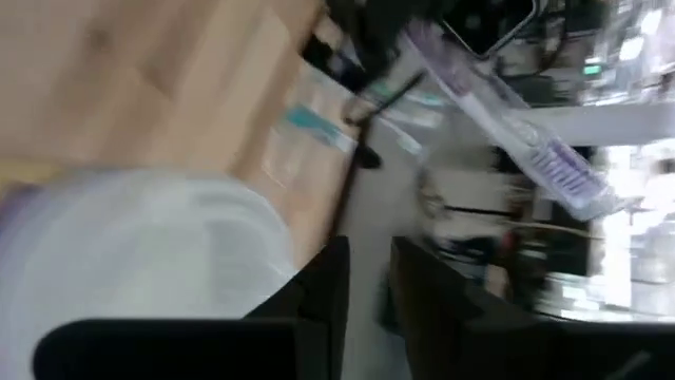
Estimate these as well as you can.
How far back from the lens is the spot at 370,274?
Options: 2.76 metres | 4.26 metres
2.76 metres
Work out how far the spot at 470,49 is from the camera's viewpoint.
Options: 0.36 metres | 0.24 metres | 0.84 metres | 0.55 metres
0.24 metres
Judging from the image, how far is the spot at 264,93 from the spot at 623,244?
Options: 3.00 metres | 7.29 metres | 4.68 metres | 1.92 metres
4.68 metres
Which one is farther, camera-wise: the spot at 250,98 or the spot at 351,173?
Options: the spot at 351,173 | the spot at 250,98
the spot at 351,173
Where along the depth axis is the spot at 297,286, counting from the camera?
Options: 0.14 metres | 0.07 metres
0.07 metres
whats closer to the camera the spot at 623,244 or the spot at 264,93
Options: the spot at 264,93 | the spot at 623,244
the spot at 264,93
